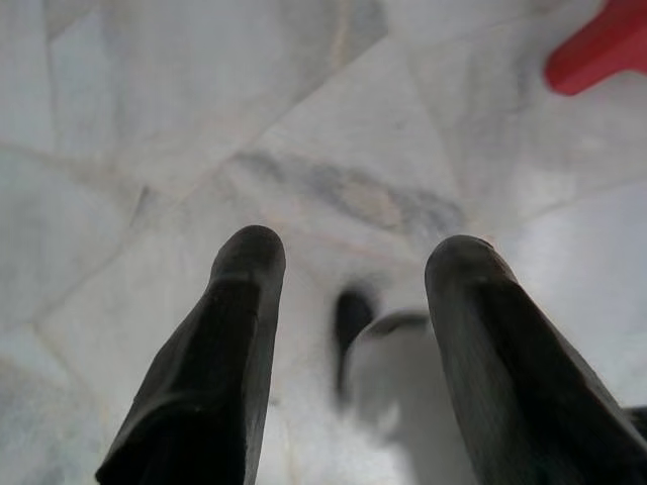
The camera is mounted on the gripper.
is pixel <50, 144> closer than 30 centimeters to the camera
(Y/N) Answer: N
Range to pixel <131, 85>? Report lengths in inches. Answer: 25.9 inches
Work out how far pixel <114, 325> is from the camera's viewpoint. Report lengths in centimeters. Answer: 64.7 centimeters
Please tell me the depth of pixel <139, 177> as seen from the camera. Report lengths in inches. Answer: 25.7 inches
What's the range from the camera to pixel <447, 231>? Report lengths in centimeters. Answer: 65.3 centimeters
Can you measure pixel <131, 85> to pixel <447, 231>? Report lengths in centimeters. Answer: 55.9 centimeters
